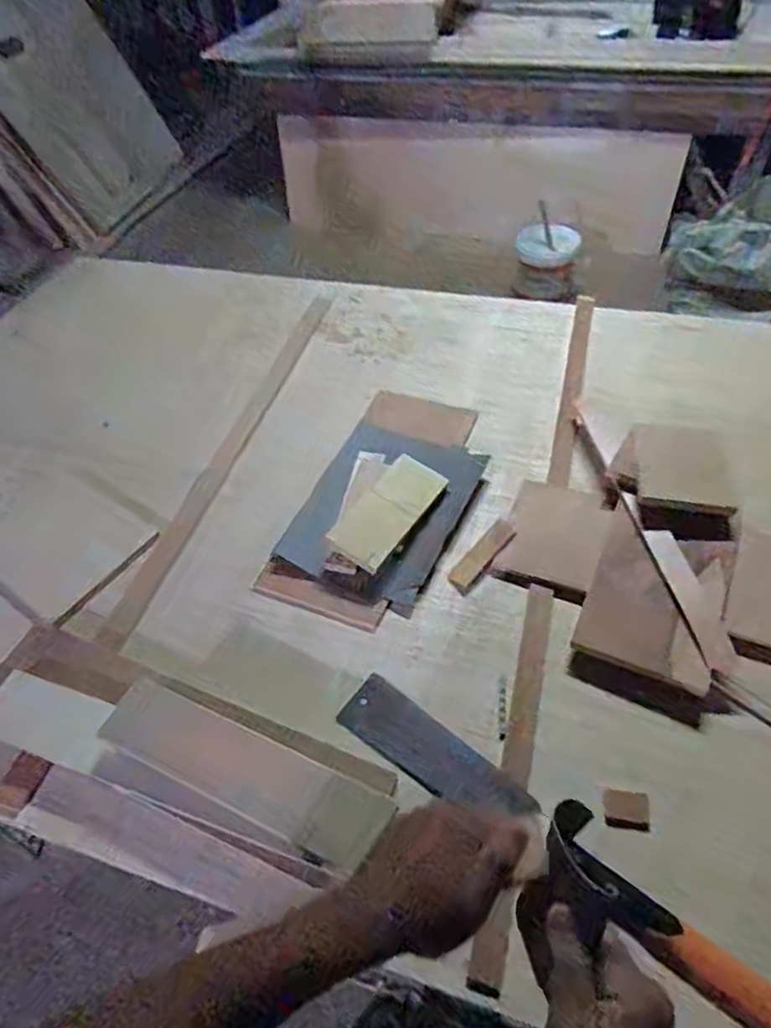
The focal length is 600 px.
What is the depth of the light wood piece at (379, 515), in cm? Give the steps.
Opposite edges: (411, 457), (329, 554)
True span: about 19.0 cm
Span in the image = sqrt((411 - 329)^2 + (554 - 457)^2) = 127 px
Distance = focal length * true span / span in the image = 600 * 19.0 / 127 = 89.8 cm
